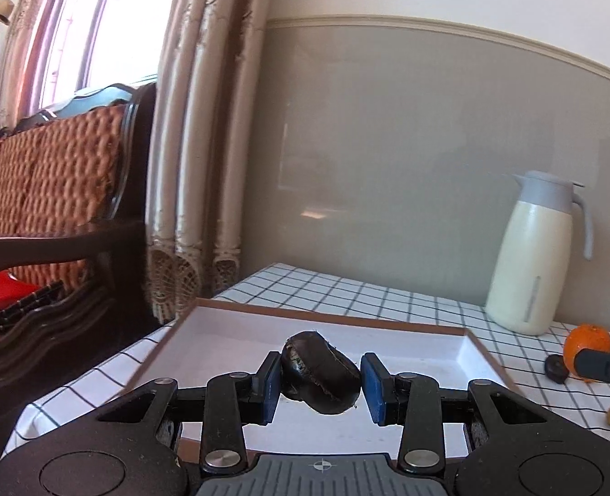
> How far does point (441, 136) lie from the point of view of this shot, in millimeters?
About 596 millimeters
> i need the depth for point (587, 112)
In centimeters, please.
About 47.3 centimeters
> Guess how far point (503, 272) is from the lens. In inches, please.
About 19.7 inches
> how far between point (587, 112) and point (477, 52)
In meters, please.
About 0.262 meters
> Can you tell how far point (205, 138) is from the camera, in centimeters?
About 61.4 centimeters
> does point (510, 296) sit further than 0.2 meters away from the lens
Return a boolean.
True
